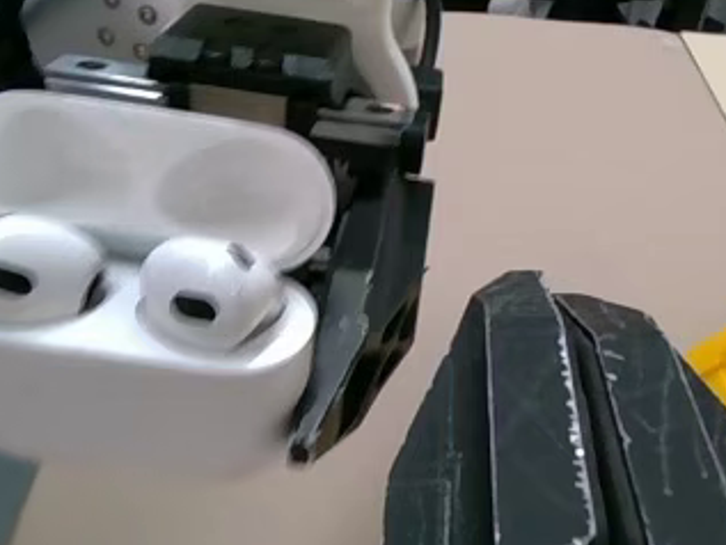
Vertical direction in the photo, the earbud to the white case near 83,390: down.
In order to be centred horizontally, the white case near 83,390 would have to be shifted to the right.
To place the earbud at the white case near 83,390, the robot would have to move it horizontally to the left in the image.
